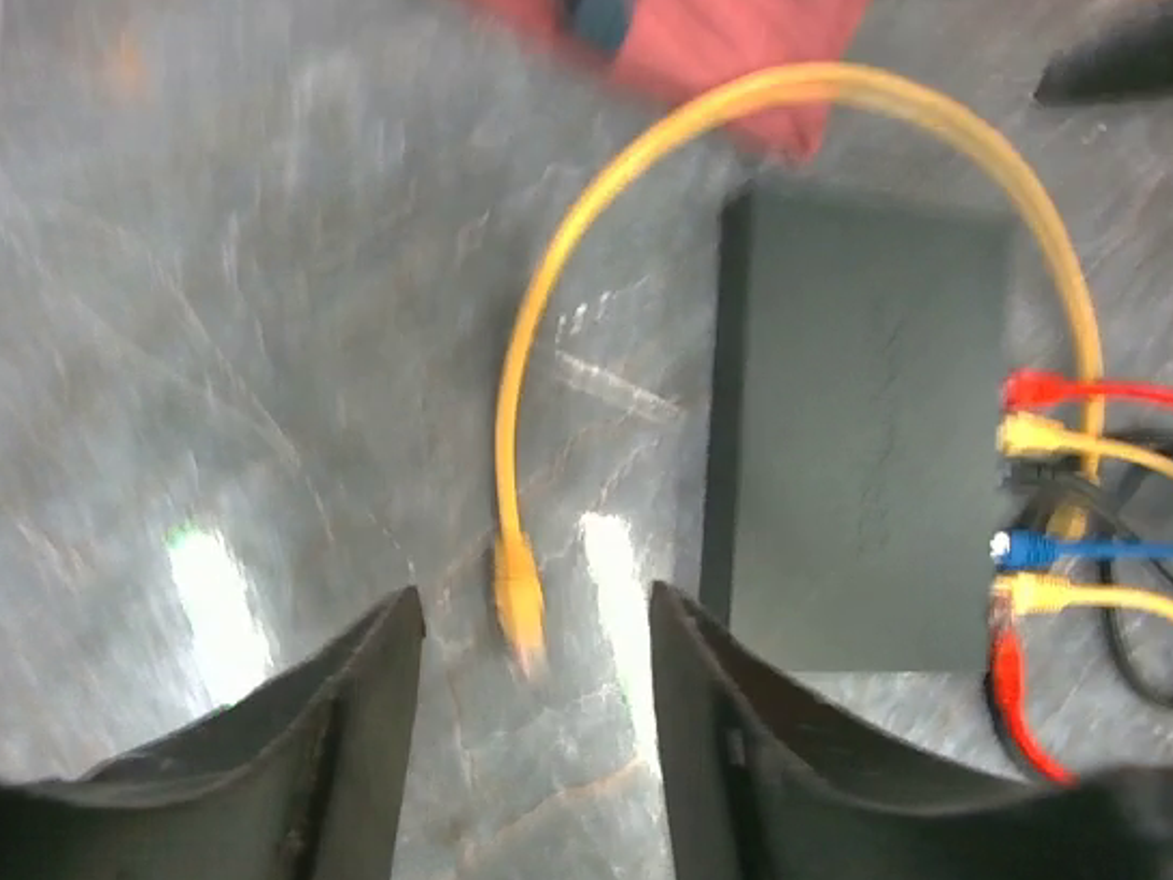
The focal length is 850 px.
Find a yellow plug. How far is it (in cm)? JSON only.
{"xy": [517, 577], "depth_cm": 27.4}
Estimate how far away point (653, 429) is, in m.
0.29
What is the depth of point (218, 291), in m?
0.25
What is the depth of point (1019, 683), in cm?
31.3
